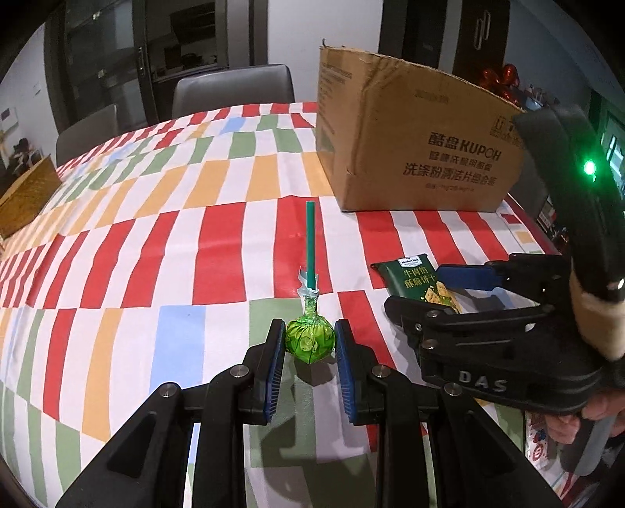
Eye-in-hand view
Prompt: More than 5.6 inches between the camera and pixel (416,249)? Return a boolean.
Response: True

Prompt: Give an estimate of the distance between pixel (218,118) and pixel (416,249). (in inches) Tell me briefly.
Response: Estimated: 19.5 inches.

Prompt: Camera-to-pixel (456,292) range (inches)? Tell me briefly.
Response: It's about 6.9 inches away.

